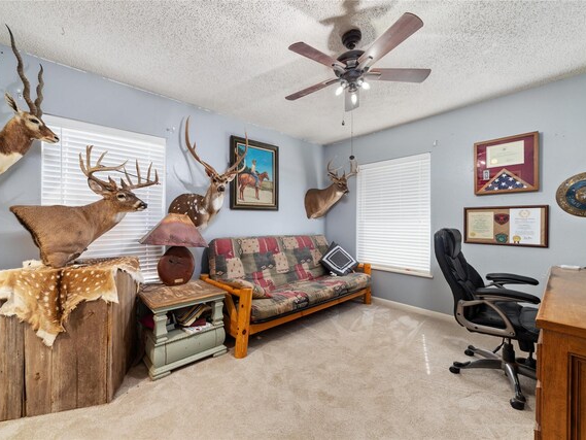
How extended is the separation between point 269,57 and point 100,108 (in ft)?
5.34

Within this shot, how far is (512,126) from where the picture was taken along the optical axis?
2.72m

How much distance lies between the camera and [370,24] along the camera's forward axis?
1703 millimetres

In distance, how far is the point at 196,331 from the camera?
2.09 meters

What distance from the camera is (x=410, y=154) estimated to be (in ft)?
11.4

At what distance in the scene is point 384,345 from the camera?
2.46 metres

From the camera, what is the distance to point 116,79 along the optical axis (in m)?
2.28

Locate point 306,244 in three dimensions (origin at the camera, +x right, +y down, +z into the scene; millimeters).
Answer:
(191, 380, 3766)

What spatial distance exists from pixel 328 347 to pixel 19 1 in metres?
3.42

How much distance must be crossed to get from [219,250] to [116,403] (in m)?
1.53

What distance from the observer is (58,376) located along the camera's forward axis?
1.52 meters

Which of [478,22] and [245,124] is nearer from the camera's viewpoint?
[478,22]

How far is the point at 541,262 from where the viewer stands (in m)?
2.57

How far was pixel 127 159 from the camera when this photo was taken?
2.36 metres

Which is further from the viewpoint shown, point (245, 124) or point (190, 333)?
point (245, 124)

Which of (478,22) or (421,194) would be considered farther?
(421,194)

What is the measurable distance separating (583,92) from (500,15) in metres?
1.49

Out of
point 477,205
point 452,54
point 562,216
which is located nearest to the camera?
point 452,54

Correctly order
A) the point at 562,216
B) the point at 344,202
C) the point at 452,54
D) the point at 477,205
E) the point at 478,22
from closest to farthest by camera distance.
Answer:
the point at 478,22, the point at 452,54, the point at 562,216, the point at 477,205, the point at 344,202

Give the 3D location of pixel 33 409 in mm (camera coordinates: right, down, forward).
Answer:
(-1610, 1174, 1461)

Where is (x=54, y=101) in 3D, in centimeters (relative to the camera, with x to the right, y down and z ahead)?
(-201, -99, 199)

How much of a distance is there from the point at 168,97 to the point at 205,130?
1.62ft

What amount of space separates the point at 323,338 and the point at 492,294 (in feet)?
5.01
